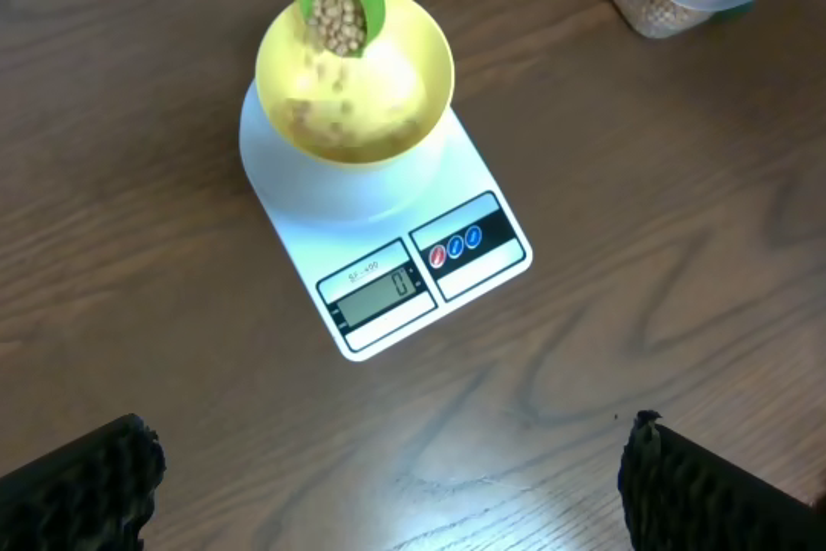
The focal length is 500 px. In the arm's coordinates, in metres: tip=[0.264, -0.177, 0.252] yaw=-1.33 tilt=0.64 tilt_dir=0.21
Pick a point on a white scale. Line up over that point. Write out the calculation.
White scale: pixel (407, 262)
Spot straight below the gripper: (382, 393)
Error right in the image ~ 0.015 m
Error up in the image ~ 0.089 m
Image right, in the arm's axes = (cos(yaw), sin(yaw)) = (cos(-1.33), sin(-1.33)) = (0.238, -0.971)
Image up, in the arm's axes = (-sin(yaw), cos(yaw)) = (0.971, 0.238)
Move = error right * image right + error up * image up = 0.015 * (0.238, -0.971) + 0.089 * (0.971, 0.238) = (0.090, 0.007) m
New position = tip + move = (0.264, -0.177) + (0.090, 0.007) = (0.354, -0.170) m
Length of the move = sqrt(0.090**2 + 0.007**2) = 0.090 m
Lined up already (within 0.02 m)? 0.090 >= 0.02, so no
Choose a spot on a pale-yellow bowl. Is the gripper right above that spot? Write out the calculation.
Pale-yellow bowl: pixel (354, 92)
Spot straight below the gripper: (382, 393)
Error right in the image ~ -0.024 m
Error up in the image ~ 0.199 m
Image right, in the arm's axes = (cos(yaw), sin(yaw)) = (cos(-1.33), sin(-1.33)) = (0.238, -0.971)
Image up, in the arm's axes = (-sin(yaw), cos(yaw)) = (0.971, 0.238)
Move = error right * image right + error up * image up = -0.024 * (0.238, -0.971) + 0.199 * (0.971, 0.238) = (0.188, 0.071) m
New position = tip + move = (0.264, -0.177) + (0.188, 0.071) = (0.452, -0.106) m
Length of the move = sqrt(0.188**2 + 0.071**2) = 0.201 m
Lined up (within 0.02 m)? 0.201 >= 0.02, so no
